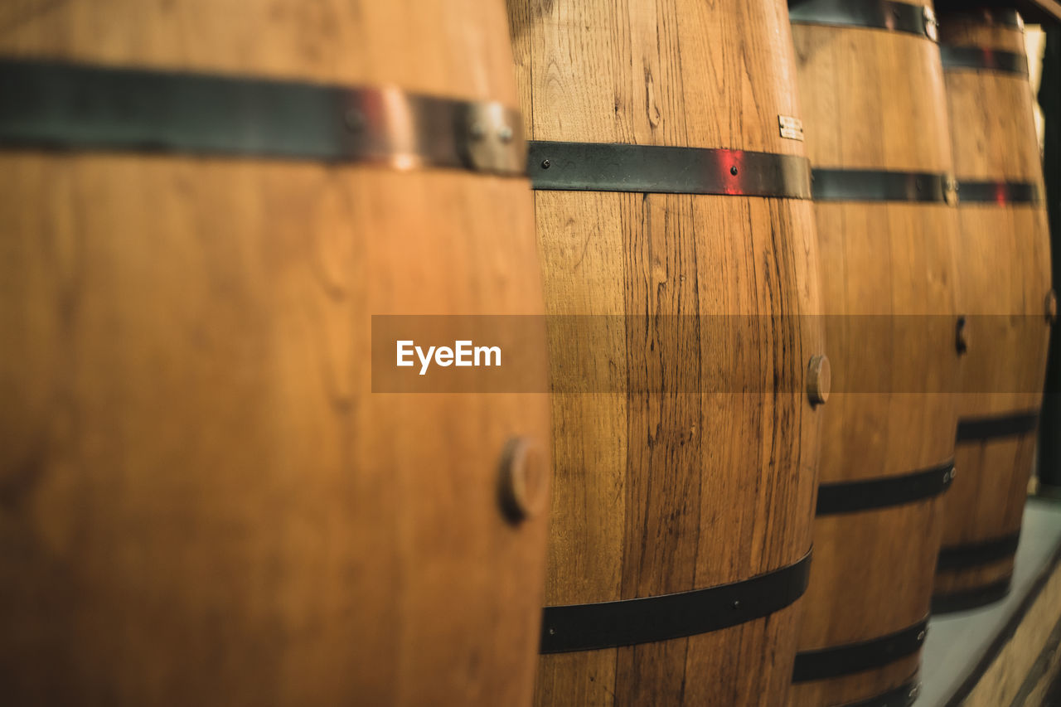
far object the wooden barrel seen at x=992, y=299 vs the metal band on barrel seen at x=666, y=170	wooden barrel
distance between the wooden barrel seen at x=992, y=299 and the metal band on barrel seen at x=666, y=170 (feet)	3.8
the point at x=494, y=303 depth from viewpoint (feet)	4.2
